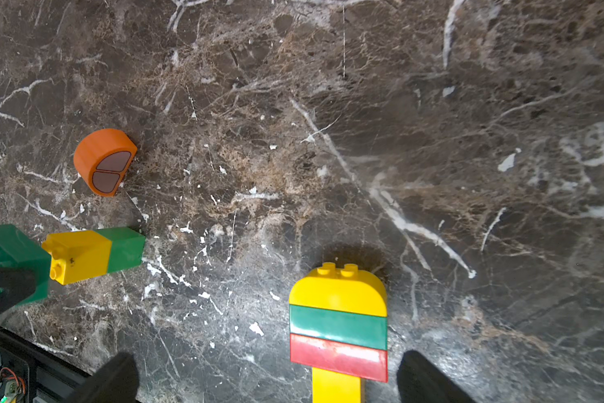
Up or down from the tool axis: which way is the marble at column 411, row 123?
Up
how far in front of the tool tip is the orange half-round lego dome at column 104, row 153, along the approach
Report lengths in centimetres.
20 cm
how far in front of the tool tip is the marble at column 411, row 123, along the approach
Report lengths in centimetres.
13 cm
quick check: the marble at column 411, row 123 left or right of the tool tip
Right
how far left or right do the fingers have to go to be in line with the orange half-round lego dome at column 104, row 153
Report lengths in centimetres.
Left: 16 cm
